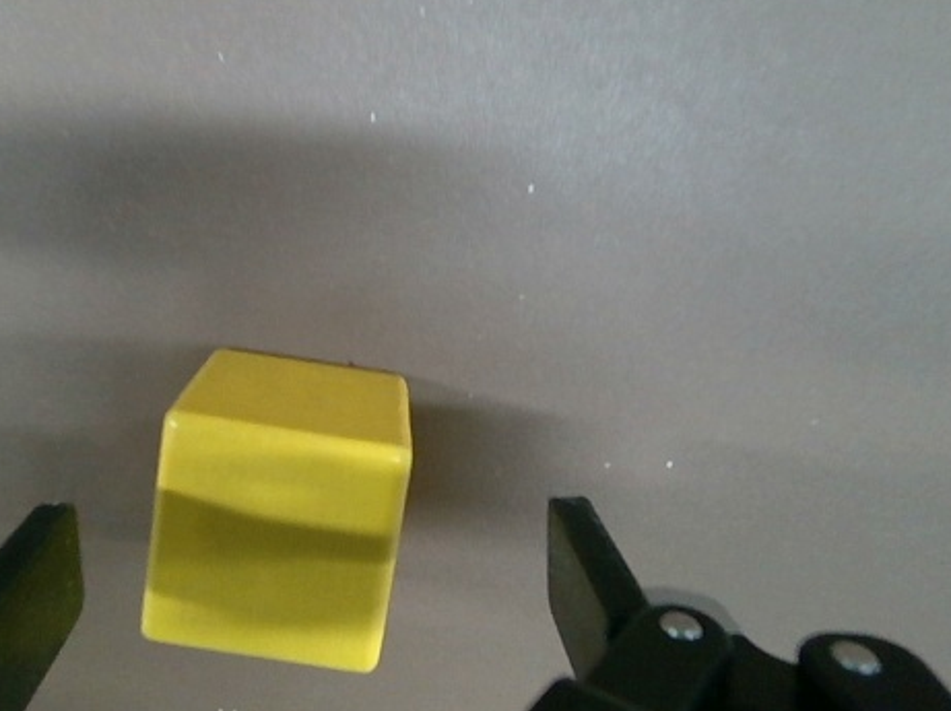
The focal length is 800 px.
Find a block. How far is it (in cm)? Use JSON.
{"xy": [283, 516], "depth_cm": 16.2}
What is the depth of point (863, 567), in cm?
21.6
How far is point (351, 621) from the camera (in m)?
0.16
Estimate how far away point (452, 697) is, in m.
0.22
